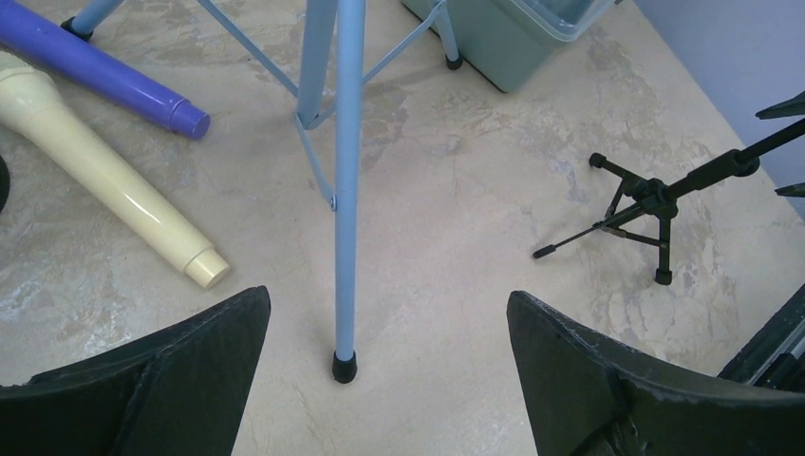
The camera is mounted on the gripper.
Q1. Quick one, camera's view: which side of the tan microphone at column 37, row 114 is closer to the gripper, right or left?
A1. right

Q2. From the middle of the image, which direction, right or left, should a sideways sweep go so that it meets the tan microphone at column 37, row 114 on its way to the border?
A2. left

